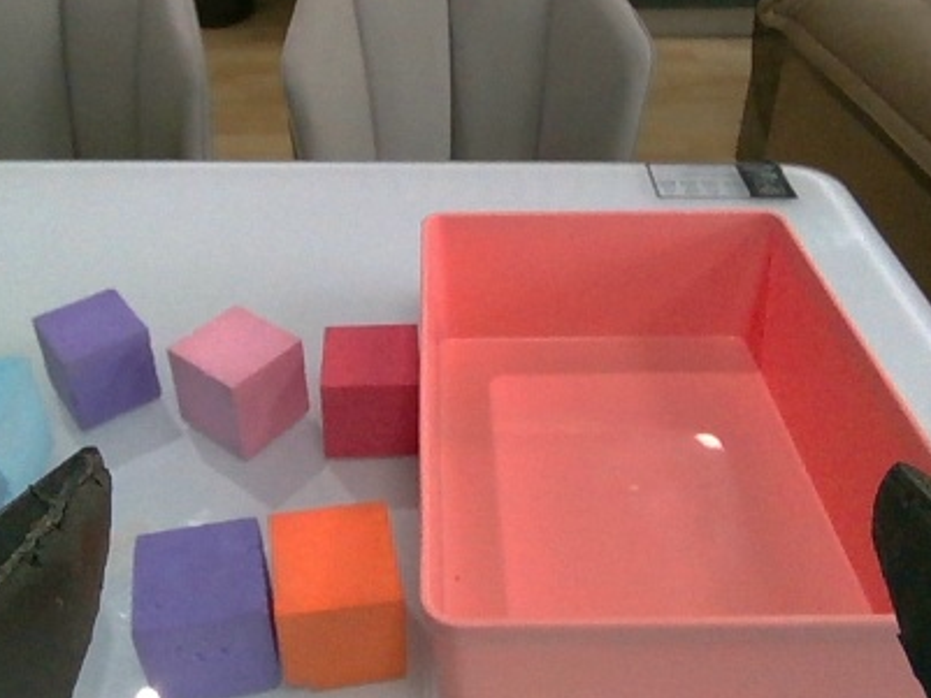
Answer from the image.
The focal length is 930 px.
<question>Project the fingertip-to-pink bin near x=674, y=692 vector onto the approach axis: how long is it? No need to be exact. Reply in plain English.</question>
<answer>Roughly 18 centimeters.</answer>
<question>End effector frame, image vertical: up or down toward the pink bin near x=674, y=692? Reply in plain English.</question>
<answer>Nudge it down.</answer>
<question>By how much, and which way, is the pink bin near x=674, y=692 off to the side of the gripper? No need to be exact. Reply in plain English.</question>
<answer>10 centimeters right, more or less.</answer>
